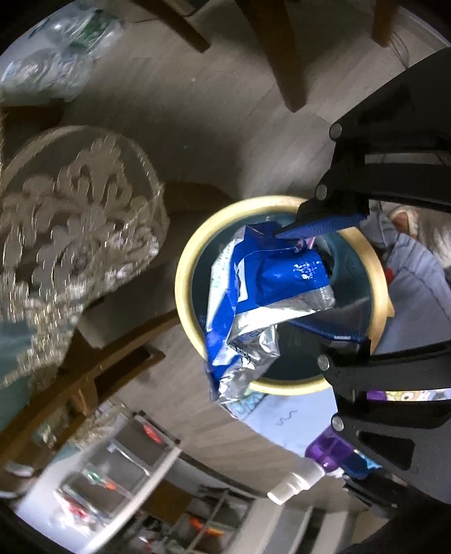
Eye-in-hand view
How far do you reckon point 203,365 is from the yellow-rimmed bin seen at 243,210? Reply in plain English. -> Measured in 3D, the distance from point 203,365 to the yellow-rimmed bin seen at 243,210 is 63.0 cm.
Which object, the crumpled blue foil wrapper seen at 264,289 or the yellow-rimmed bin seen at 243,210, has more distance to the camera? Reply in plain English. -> Between the crumpled blue foil wrapper seen at 264,289 and the yellow-rimmed bin seen at 243,210, the more distant from the lens is the yellow-rimmed bin.
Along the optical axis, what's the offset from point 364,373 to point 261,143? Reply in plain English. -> Taking point 364,373 as the reference, point 261,143 is farther away by 35.5 cm.
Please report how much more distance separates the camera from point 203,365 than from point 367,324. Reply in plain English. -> Relative to the camera, point 203,365 is deeper than point 367,324 by 49.9 cm.
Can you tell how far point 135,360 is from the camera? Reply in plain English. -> Judging by eye, point 135,360 is 71.6 cm from the camera.
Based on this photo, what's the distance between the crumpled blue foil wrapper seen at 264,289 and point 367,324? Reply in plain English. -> The straight-line distance between the crumpled blue foil wrapper seen at 264,289 and point 367,324 is 17.8 cm.
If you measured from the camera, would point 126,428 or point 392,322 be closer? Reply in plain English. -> Measured from the camera, the closer of point 126,428 and point 392,322 is point 392,322.
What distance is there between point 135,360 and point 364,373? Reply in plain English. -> From point 135,360 to point 364,373 it is 82.6 cm.
